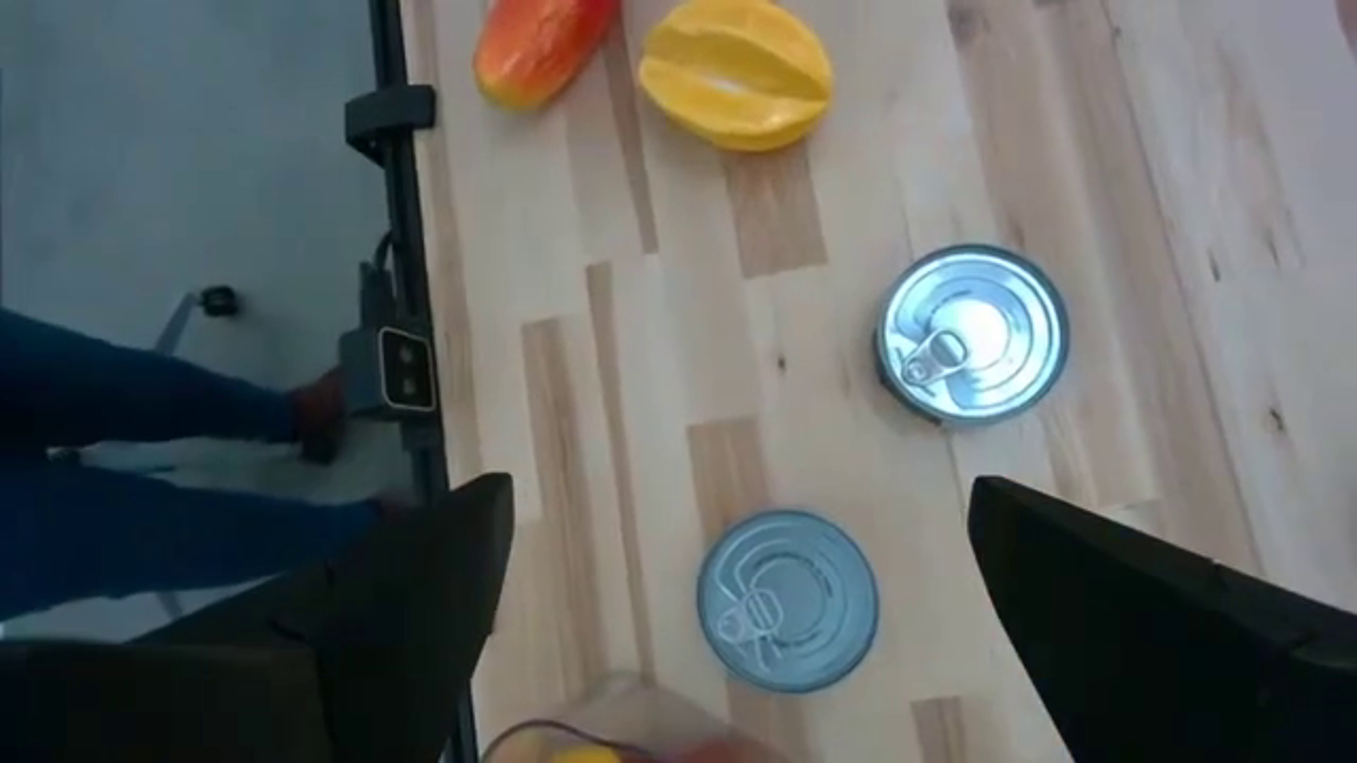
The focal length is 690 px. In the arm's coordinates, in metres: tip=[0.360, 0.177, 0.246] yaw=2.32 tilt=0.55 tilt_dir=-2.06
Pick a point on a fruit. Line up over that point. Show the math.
Fruit: at (736, 75)
Where the gripper would land: (798, 494)
Error right in the picture ≈ -0.023 m
Error up in the picture ≈ 0.207 m
Picture right, in the arm's axes = (cos(yaw), sin(yaw)) = (cos(2.32), sin(2.32)) = (-0.681, 0.732)
Picture up, in the arm's axes = (-sin(yaw), cos(yaw)) = (-0.732, -0.681)
Move = error right × picture right + error up × picture up = -0.023 × (-0.681, 0.732) + 0.207 × (-0.732, -0.681) = (-0.136, -0.158) m
Goal = tip + move = (0.360, 0.177) + (-0.136, -0.158) = (0.224, 0.019) m
Distance to move = √((-0.136)² + (-0.158)²) = 0.208 m
Lined up already (within 0.02 m)? 0.208 ≥ 0.02, so no
